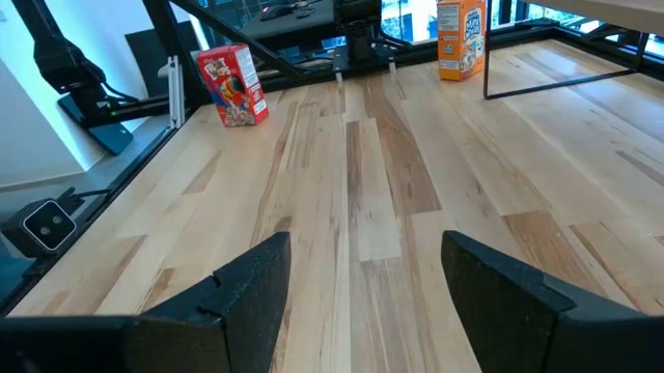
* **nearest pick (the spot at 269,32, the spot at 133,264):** spot at 133,264
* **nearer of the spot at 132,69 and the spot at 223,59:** spot at 223,59
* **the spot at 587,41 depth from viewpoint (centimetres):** 56.4
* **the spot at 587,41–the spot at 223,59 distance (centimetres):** 60.4
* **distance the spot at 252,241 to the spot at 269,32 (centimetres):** 86.2
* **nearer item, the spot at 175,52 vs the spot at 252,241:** spot at 252,241
